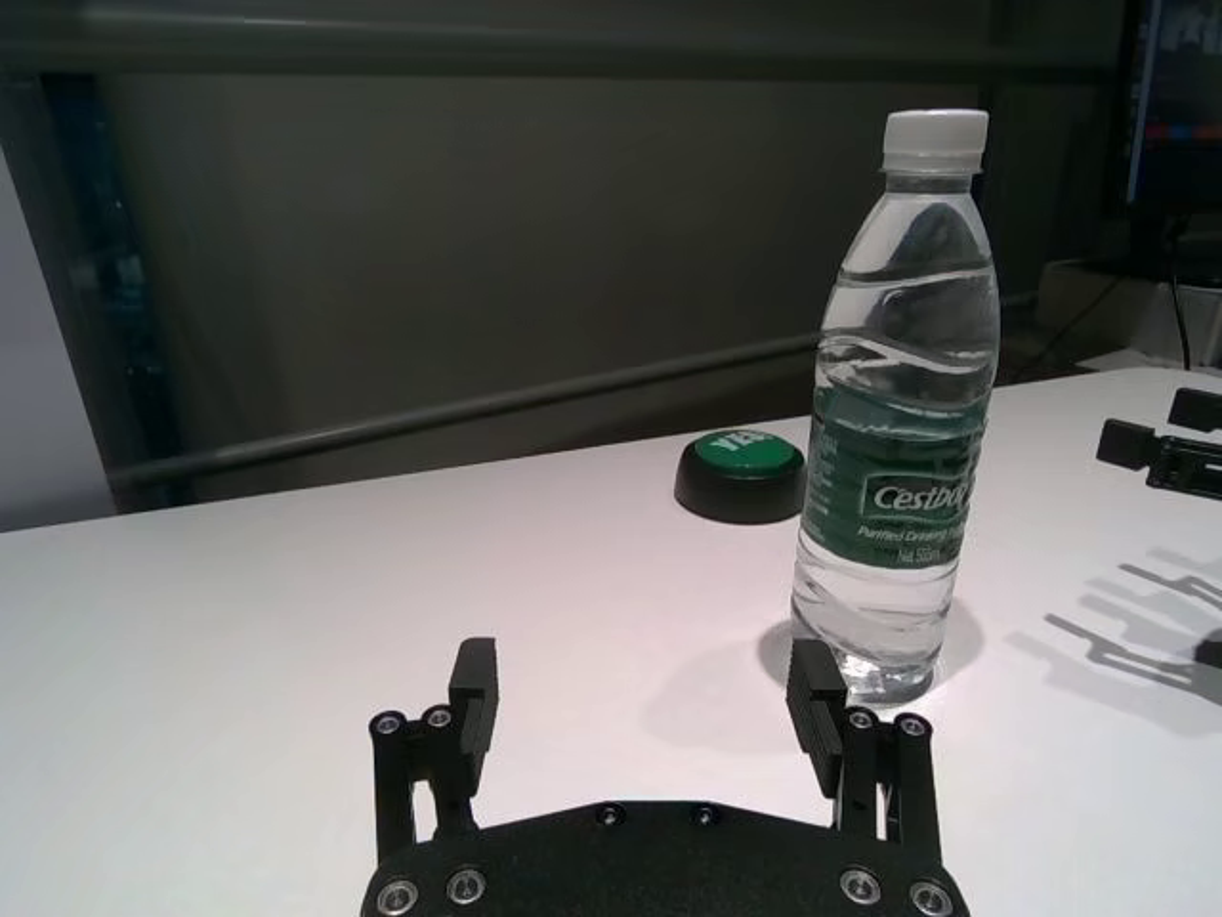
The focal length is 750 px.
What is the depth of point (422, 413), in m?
0.84
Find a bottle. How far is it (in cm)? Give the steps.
Position in the image: (905, 363)
Endpoints: (816, 386), (983, 418)
Size in pixels = sqrt((983 - 816)^2 + (418 - 386)^2) = 170 px
Physical size: about 6.1 cm
Distance = focal length * physical size / size in pixels = 750 * 6.1 / 170 = 26.9 cm
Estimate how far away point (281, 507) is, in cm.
50.9
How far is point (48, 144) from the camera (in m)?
0.69
